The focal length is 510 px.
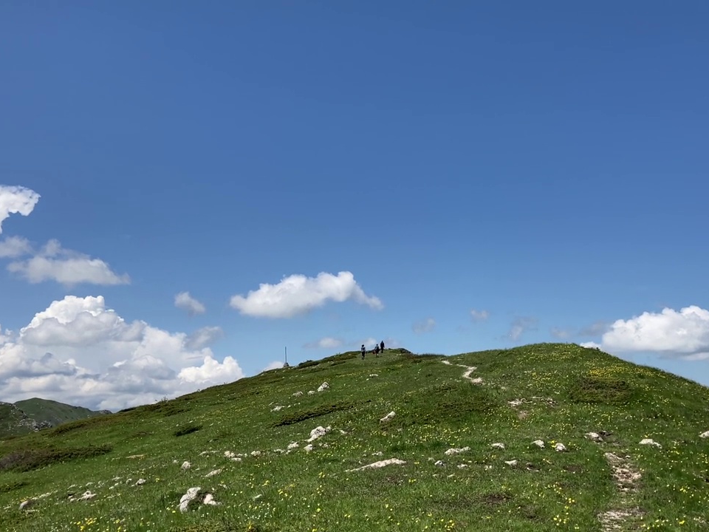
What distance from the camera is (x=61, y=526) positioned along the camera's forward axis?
24240 mm

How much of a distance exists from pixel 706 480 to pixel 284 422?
3411 cm

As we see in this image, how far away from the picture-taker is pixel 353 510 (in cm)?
2138

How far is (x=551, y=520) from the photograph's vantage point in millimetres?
20555

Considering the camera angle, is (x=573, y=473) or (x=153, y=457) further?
(x=153, y=457)

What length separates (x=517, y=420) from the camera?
1497 inches

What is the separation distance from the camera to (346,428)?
4077cm

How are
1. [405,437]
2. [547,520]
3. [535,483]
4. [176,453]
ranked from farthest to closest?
[176,453], [405,437], [535,483], [547,520]

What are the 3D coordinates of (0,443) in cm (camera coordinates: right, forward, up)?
(-4695, 7296, -2395)

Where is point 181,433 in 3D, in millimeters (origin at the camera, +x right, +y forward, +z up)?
(-17603, 54438, -17365)

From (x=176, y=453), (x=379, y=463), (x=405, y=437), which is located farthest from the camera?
(x=176, y=453)

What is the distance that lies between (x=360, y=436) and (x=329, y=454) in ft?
16.0

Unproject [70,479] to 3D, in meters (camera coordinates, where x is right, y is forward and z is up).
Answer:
(-21.71, 41.61, -16.62)

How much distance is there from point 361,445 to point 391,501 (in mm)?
12637

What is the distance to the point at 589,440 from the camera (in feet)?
107

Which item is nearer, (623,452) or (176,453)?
(623,452)

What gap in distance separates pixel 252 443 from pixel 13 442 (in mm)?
49079

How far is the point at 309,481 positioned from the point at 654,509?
16.8 metres

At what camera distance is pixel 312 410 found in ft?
165

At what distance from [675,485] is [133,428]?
58.6 m

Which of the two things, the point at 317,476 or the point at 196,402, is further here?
the point at 196,402

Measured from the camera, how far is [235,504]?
76.2 ft

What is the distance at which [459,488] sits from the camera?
79.5 ft
